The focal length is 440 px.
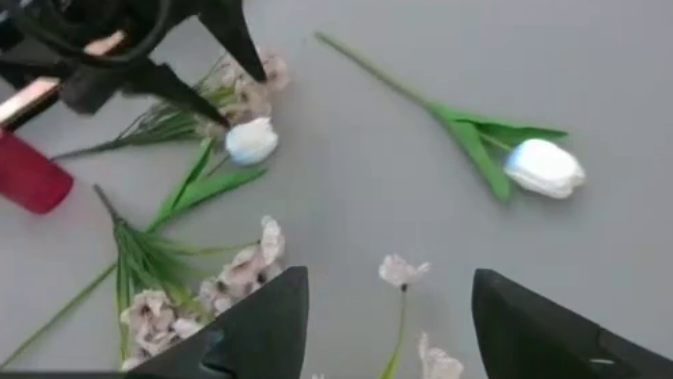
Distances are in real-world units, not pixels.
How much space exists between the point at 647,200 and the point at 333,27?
34.8 cm

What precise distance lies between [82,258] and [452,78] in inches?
14.93

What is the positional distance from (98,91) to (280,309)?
26.3cm

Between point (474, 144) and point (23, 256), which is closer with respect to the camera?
point (474, 144)

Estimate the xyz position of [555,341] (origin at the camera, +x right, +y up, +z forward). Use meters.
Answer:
(0.035, -0.024, 0.068)

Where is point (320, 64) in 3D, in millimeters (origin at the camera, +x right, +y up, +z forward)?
(-16, 127, 454)

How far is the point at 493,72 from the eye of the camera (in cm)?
35.8

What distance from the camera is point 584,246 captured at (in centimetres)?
25.2

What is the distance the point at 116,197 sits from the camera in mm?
456

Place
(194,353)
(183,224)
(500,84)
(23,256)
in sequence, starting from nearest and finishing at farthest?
(194,353), (500,84), (183,224), (23,256)

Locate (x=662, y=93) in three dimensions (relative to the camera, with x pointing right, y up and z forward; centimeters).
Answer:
(22.1, 6.5, 29.0)

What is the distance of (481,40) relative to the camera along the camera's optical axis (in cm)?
38.7

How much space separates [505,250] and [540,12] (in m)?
0.231

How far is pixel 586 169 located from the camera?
0.917 feet

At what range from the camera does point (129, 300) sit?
1.118ft

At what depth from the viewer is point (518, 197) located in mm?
285

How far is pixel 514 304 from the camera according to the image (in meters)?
0.081

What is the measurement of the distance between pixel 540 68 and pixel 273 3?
355 mm

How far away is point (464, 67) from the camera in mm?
374

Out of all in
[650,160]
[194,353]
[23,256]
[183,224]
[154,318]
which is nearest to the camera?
[194,353]

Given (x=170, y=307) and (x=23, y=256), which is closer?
(x=170, y=307)

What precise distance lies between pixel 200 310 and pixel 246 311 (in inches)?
10.18

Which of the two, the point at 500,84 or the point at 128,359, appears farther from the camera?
the point at 500,84
